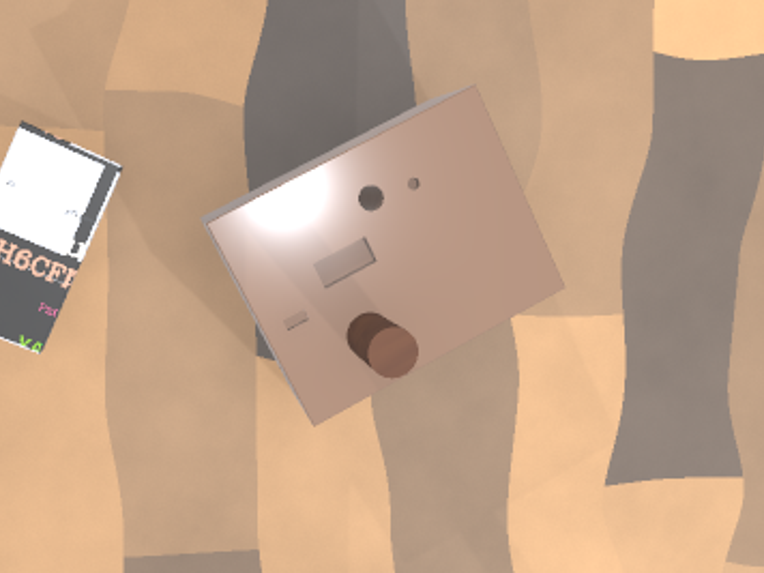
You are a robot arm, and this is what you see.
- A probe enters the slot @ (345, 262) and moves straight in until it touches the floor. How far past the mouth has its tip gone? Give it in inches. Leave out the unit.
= 0.2
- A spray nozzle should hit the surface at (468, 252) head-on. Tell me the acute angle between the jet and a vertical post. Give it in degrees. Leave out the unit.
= 0
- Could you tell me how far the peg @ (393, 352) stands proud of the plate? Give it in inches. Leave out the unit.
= 1.4
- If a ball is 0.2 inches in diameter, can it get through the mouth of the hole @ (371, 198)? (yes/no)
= Yes.
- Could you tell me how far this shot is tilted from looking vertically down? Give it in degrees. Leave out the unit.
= 16
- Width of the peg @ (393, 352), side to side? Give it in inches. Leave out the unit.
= 0.7
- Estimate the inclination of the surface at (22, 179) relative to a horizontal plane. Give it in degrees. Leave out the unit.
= 0
